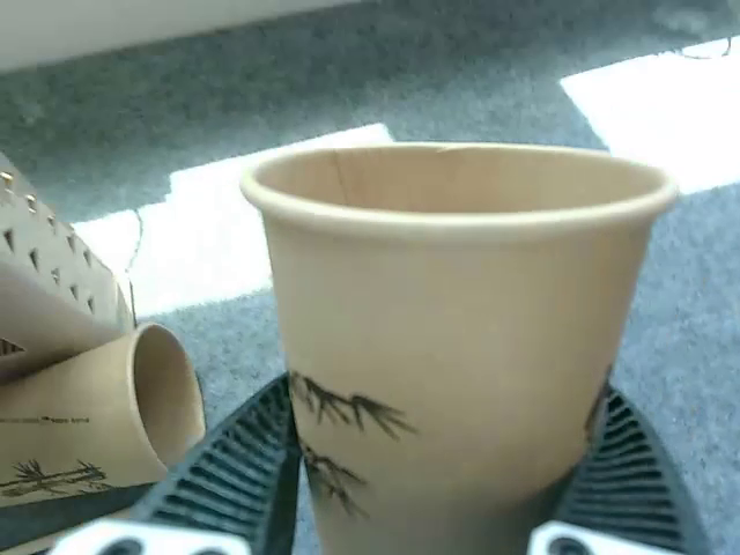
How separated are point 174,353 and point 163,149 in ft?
0.52

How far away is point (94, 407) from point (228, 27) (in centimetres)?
30.6

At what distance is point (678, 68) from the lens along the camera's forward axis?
15.71 inches

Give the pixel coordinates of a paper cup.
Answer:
(457, 335)

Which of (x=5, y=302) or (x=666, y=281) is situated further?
(x=666, y=281)

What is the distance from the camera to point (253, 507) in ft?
0.27

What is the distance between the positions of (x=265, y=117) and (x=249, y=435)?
310 mm

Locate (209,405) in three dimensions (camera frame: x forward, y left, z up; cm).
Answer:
(28.3, 9.4, -6.9)

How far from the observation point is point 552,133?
36.9 centimetres

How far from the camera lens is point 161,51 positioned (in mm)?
387

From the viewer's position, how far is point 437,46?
399 millimetres

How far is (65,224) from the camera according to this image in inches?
9.67

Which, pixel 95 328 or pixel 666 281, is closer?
pixel 95 328

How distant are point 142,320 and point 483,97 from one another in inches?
10.80

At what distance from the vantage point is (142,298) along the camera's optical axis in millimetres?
308

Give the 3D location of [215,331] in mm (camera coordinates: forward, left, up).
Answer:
(301, 97, -31)

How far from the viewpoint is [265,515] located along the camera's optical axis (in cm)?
8.1

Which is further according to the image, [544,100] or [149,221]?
[544,100]
